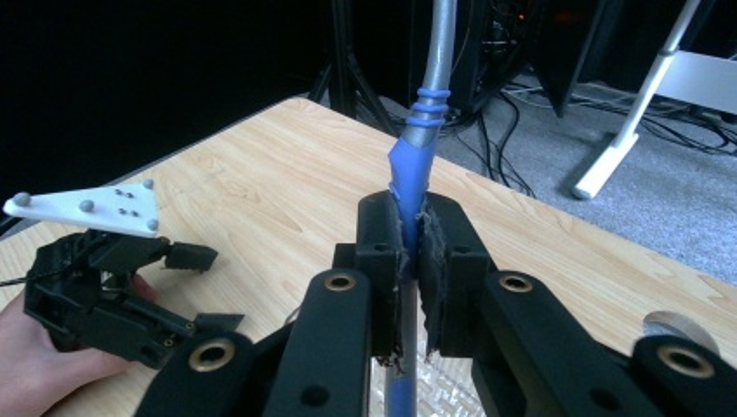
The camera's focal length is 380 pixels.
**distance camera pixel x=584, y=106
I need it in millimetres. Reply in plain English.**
Looking through the camera, pixel x=584, y=106 is about 1799 mm away.

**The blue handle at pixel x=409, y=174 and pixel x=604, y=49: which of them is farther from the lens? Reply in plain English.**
Checking the blue handle at pixel x=409, y=174 against pixel x=604, y=49, the farther from the camera turns out to be pixel x=604, y=49.

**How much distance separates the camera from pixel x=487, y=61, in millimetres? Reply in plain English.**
From where the picture was taken, pixel x=487, y=61 is about 1728 mm away.

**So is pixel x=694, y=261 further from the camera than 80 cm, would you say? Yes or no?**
Yes.

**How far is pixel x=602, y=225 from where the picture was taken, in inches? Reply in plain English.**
Pixel x=602, y=225 is at a depth of 48.6 in.

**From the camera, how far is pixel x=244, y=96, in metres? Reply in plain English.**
Looking through the camera, pixel x=244, y=96 is about 1.115 m away.

